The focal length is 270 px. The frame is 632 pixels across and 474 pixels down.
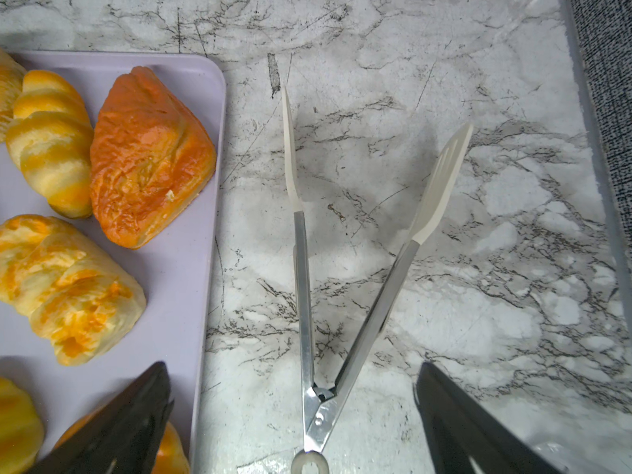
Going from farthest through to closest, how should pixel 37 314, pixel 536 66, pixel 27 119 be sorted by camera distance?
pixel 536 66, pixel 27 119, pixel 37 314

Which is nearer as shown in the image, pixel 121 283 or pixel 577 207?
pixel 121 283

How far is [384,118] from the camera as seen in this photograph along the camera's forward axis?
250 millimetres

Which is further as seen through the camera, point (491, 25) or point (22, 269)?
point (491, 25)

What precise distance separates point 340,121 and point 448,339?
197 millimetres

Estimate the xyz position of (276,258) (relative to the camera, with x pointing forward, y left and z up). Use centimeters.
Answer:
(22.3, 3.5, -1.7)

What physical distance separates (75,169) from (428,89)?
0.314 meters

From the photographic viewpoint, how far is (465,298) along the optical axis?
9.05 inches

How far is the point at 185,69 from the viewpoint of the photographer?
0.239 metres

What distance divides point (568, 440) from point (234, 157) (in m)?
0.336

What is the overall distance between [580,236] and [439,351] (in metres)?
0.155

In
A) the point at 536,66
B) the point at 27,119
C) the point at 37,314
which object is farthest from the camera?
the point at 536,66

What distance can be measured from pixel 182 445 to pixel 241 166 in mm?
211

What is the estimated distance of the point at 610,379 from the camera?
0.228 meters

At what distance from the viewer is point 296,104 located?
0.246 m

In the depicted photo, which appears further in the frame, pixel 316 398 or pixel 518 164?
pixel 518 164

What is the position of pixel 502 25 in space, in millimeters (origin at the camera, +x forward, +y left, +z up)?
(273, -184, 197)

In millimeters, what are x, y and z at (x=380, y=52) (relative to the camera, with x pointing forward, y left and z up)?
(260, -62, 169)

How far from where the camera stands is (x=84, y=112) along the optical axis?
216 mm

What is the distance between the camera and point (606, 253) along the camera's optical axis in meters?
0.244

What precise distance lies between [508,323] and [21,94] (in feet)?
1.435

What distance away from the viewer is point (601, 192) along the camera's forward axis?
0.252 meters

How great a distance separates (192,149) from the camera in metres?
0.203
